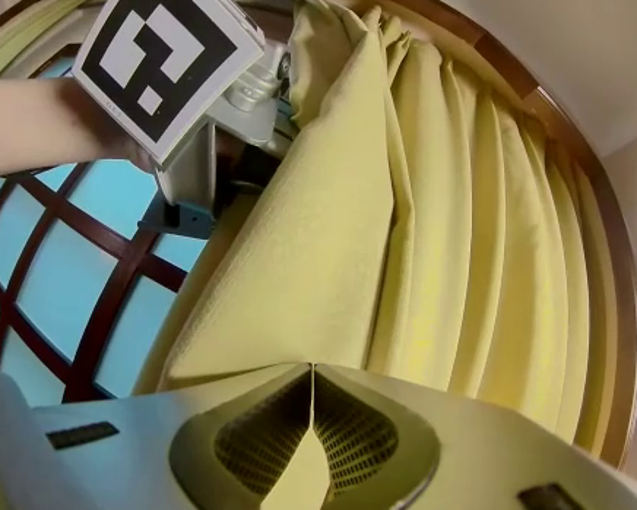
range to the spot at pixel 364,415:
2.7 inches
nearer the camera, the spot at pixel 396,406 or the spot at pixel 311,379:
the spot at pixel 396,406
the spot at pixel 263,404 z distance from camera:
2.7 inches
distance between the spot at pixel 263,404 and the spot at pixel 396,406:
1.8 inches
